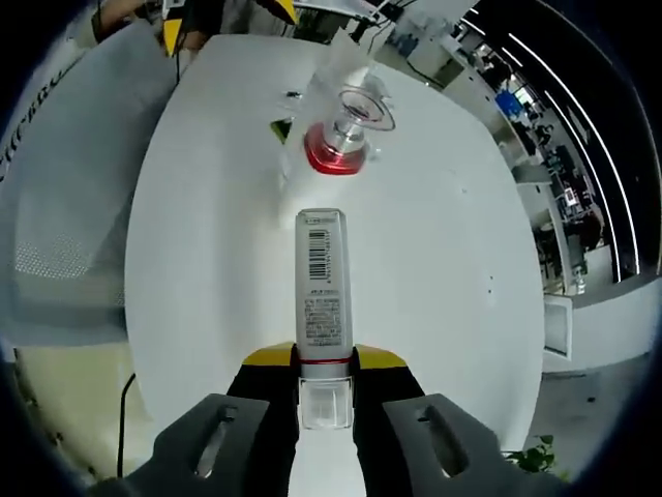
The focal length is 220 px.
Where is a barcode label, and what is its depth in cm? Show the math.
Position in the image: (318, 237)
Edge pixels: (319, 230), (319, 280)
Size in the image = 280 − 230 = 50 px
Real size ≈ 2.7 cm
Distance from the camera = focal length × real size / size in the image = 220 × 2.7 / 50 = 11.9 cm
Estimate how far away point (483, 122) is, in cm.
164.7
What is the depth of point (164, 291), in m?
0.177
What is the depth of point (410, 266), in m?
0.294
